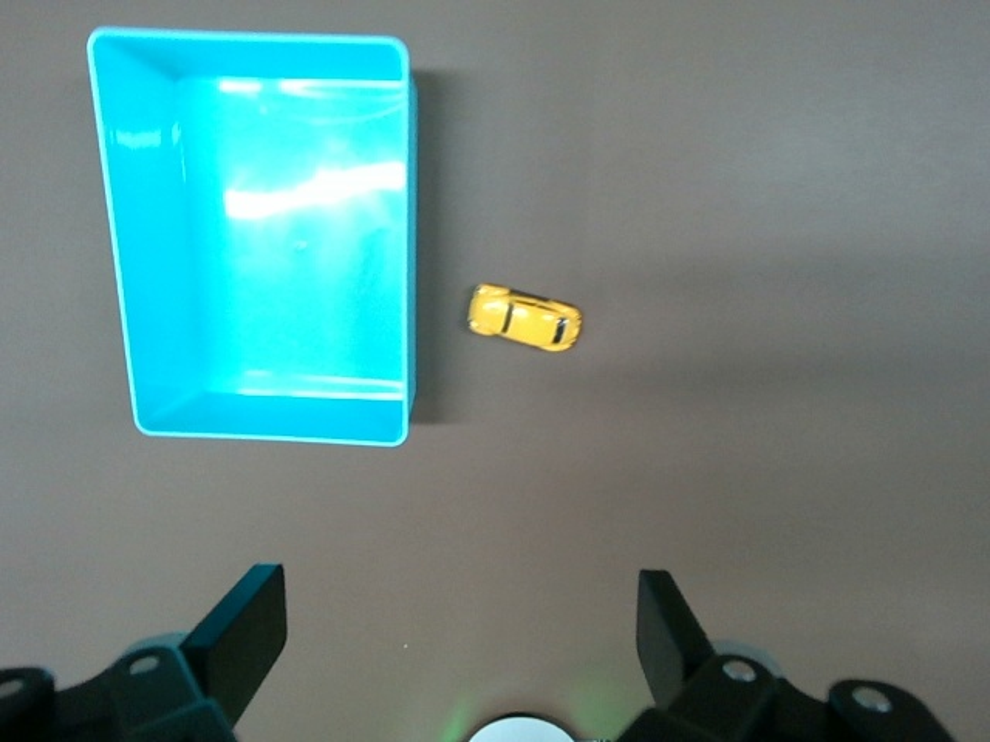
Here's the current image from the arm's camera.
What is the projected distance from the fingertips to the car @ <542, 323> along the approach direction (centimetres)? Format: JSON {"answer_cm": 40.2}
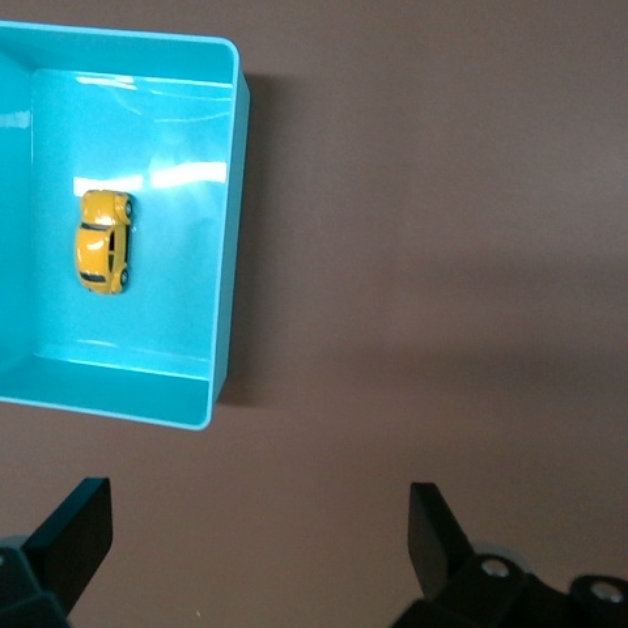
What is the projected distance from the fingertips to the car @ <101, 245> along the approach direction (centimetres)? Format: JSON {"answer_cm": 33.5}
